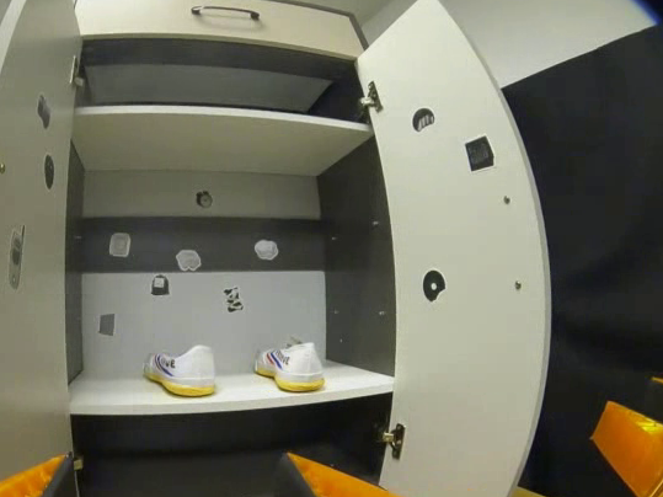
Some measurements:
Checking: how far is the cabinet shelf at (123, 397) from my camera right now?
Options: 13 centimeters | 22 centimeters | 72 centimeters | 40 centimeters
40 centimeters
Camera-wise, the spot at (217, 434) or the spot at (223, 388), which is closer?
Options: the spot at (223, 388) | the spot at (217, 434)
the spot at (223, 388)
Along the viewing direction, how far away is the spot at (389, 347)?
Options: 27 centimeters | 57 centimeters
57 centimeters
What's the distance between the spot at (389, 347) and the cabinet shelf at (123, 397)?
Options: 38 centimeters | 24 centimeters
38 centimeters
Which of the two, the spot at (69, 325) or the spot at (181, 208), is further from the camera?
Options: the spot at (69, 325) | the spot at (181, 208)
the spot at (181, 208)
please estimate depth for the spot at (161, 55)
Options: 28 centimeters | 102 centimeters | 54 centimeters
54 centimeters
